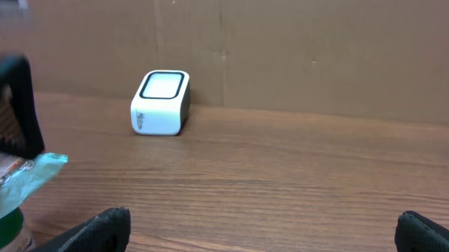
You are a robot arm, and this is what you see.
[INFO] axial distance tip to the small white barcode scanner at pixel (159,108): 384 mm
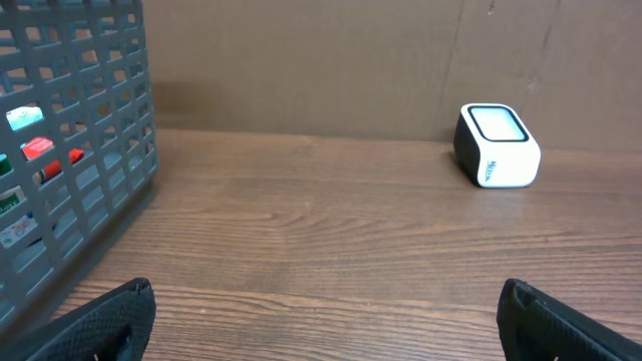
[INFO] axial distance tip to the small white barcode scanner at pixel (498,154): 347 mm
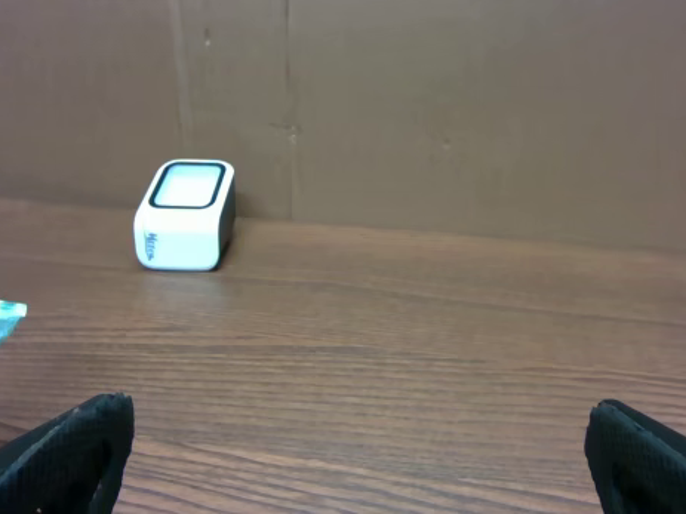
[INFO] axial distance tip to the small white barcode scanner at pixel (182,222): 385 mm
